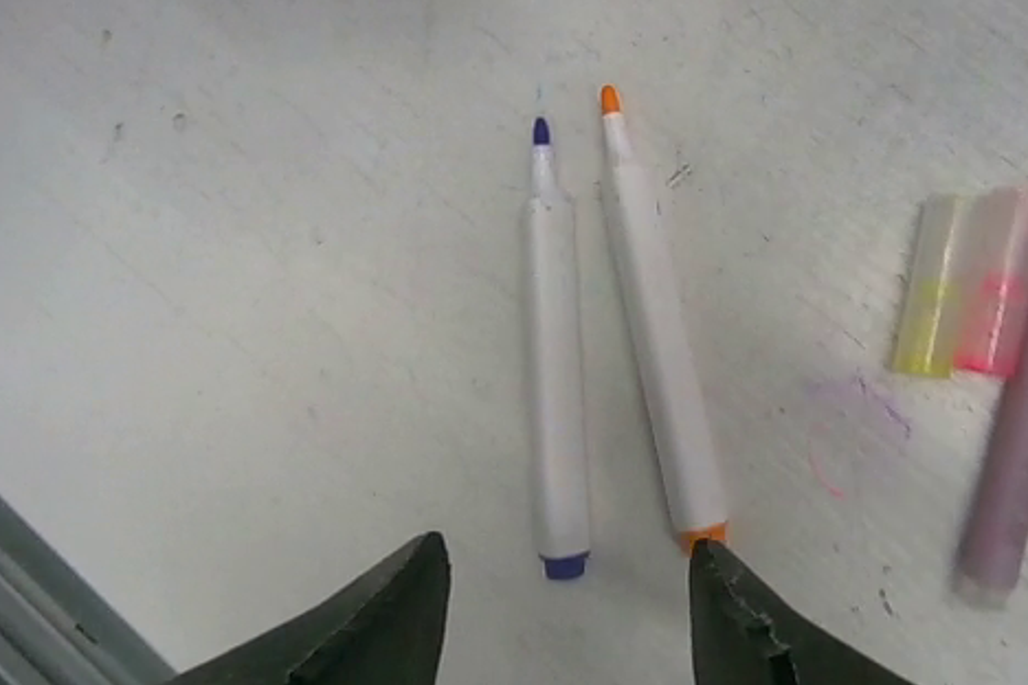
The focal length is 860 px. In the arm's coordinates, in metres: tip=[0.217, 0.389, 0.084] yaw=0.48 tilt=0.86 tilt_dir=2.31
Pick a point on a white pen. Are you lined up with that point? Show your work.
White pen: at (682, 440)
Where the gripper would land, going straight down: (653, 514)
Gap right in the picture ≈ 0.007 m
Gap up in the picture ≈ 0.019 m
Picture right, in the arm's axes = (cos(yaw), sin(yaw)) = (cos(0.48), sin(0.48)) = (0.887, 0.462)
Picture up, in the arm's axes = (-sin(yaw), cos(yaw)) = (-0.462, 0.887)
Move = gap right × picture right + gap up × picture up = 0.007 × (0.887, 0.462) + 0.019 × (-0.462, 0.887) = (-0.003, 0.020) m
Goal = tip + move = (0.217, 0.389) + (-0.003, 0.020) = (0.214, 0.409) m
Distance to move = √((-0.003)² + 0.020²) = 0.02022 m
Lined up (within 0.02 m)? 0.02022 ≥ 0.02, so no
